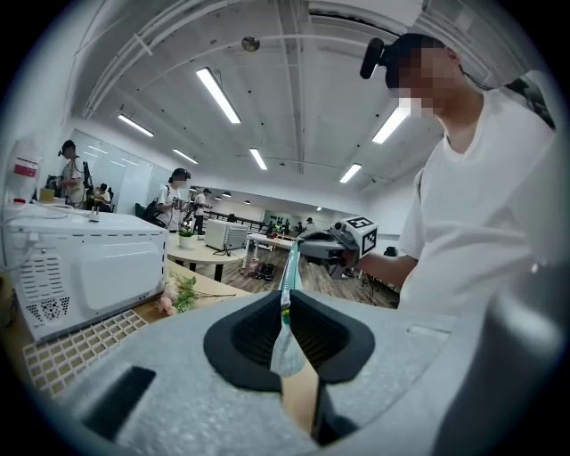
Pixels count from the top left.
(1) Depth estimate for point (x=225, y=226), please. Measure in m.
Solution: 1.183 meters
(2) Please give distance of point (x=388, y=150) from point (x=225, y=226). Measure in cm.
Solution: 384.0 centimeters
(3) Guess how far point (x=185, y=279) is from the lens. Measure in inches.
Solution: 16.0 inches
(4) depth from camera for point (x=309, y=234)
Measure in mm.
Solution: 296 millimeters
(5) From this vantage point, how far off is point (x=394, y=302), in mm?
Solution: 2238 millimeters
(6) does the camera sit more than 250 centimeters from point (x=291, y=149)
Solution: Yes
